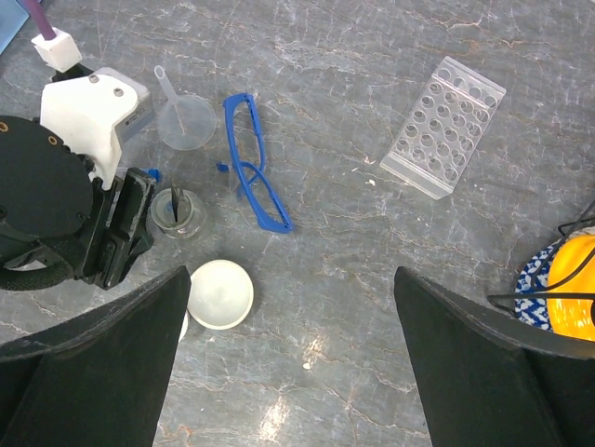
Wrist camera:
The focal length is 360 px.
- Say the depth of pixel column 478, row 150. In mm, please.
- approx. 409 mm
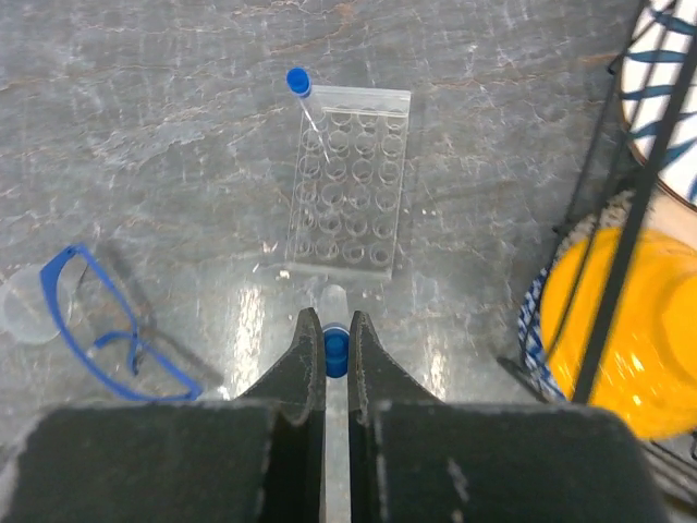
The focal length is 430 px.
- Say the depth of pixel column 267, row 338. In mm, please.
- approx. 330 mm
